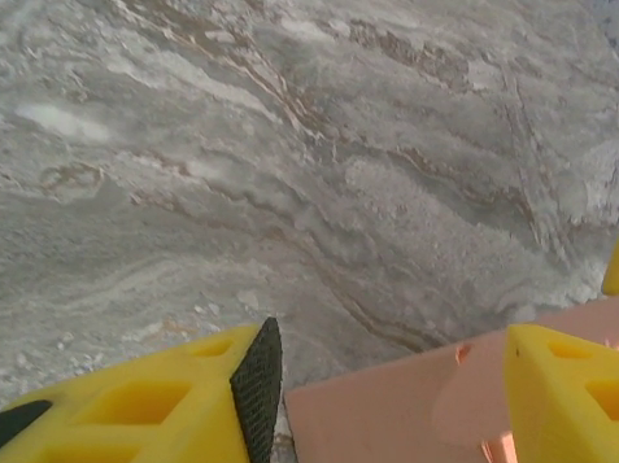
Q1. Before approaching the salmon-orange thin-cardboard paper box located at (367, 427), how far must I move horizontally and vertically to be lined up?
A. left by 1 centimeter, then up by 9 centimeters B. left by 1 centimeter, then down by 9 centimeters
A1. B

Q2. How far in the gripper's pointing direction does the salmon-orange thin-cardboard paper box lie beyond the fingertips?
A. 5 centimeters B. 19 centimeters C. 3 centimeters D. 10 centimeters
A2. A

